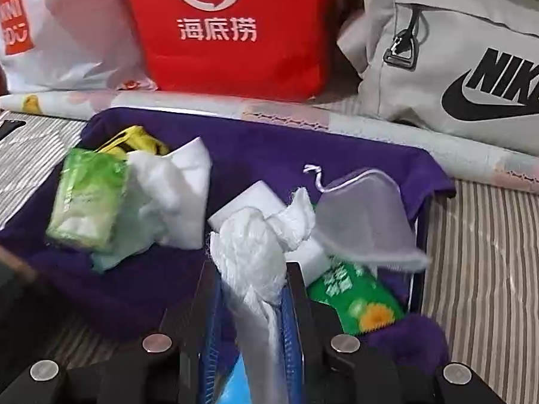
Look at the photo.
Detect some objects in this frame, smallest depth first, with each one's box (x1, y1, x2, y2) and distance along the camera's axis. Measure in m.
- green packet: [308, 261, 404, 335], 0.212 m
- green packet: [46, 148, 127, 250], 0.262 m

